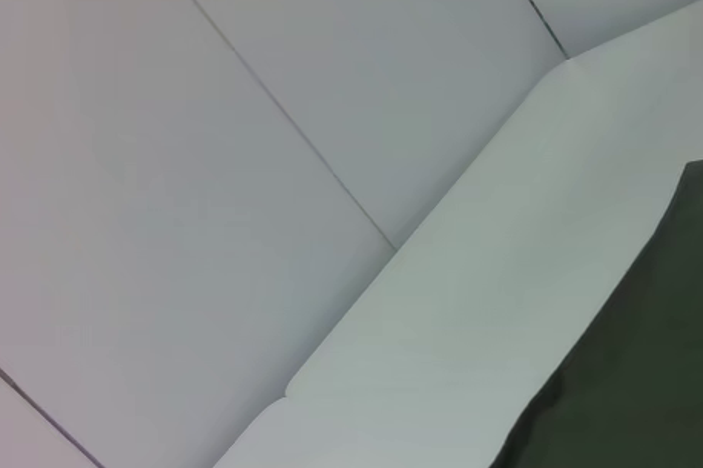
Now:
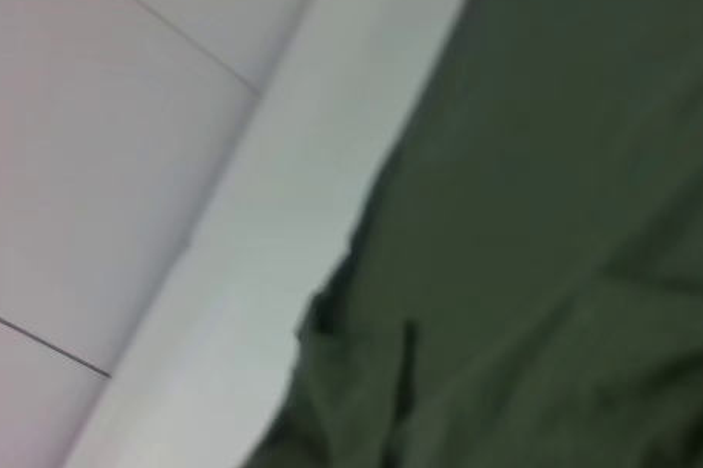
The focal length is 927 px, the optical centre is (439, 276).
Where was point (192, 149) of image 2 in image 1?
[313, 292]
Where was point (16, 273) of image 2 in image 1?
[96, 386]
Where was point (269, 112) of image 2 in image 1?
[403, 274]
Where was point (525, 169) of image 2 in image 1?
out of view
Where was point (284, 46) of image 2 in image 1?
[432, 207]
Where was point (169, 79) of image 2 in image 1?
[310, 215]
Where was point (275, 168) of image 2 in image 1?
[400, 341]
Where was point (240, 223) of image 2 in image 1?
[347, 393]
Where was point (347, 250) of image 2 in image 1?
out of view
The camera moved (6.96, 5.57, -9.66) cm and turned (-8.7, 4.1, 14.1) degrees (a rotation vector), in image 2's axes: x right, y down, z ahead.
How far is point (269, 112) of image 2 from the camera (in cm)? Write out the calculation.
Match in image 1: (403, 274)
Lens distortion: small
With the camera's turn undone = (403, 274) rotated by (8.7, -4.1, -14.1) degrees = (319, 150)
Parallax in x = 319 - 269 = 50 px
Pixels from centre = 319 - 439 = -120 px
Depth = (focal length * move right - pixels from centre * move ahead) / parallax = (927 * 6.96 - (-120) * (-9.66)) / 50 = (6451.92 - 1159.2) / 50 = 5292.72 / 50 = 105.9 cm
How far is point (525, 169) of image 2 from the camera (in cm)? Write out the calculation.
Match in image 1: out of view, so can't triangulate
Depth by eye: about 54.3 cm
